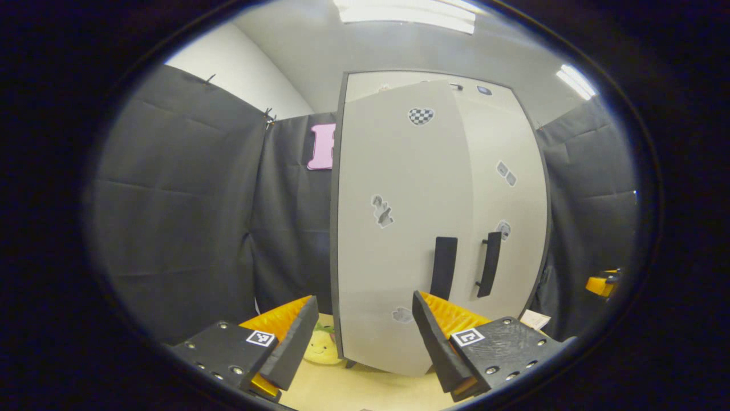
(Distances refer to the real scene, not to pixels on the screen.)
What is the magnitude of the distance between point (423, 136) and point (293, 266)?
0.93m

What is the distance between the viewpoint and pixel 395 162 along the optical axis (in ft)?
1.10

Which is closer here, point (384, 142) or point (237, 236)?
point (384, 142)

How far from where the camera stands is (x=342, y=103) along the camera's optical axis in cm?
41.4

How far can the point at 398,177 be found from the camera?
13.07 inches

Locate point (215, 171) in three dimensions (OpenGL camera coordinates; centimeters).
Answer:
(-75.8, 20.8, -67.7)

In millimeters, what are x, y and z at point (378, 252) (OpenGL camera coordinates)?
(28, -99, -341)

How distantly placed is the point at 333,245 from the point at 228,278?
2.518 ft

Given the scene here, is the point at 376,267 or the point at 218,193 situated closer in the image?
the point at 376,267

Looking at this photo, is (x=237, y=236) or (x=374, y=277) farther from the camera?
(x=237, y=236)

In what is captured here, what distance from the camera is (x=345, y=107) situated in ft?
1.33

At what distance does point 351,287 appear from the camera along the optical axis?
36.4cm

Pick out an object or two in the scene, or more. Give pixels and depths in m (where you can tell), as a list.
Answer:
- yellow plush toy (319,348)
- grey shoe cabinet (399,76): 0.388 m

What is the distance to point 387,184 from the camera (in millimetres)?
341

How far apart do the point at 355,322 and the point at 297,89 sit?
272.1 cm

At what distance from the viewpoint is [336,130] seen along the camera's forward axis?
0.41 metres

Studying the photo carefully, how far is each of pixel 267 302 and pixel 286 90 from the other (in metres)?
2.39

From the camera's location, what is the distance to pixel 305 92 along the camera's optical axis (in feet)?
6.29
